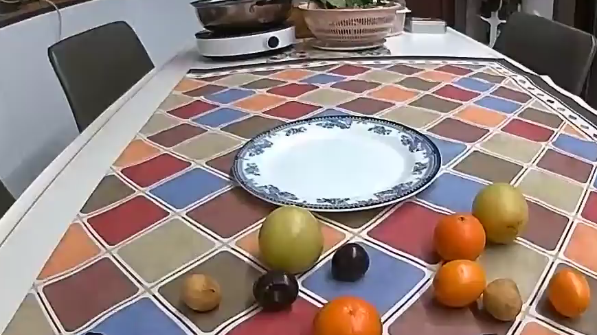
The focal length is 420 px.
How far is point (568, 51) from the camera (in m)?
0.730
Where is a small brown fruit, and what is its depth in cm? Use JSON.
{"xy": [202, 294], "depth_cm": 27.5}
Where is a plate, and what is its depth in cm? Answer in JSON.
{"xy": [339, 161], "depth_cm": 45.1}
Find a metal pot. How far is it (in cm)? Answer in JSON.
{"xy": [244, 12], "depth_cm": 87.8}
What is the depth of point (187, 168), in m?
0.478
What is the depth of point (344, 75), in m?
0.759
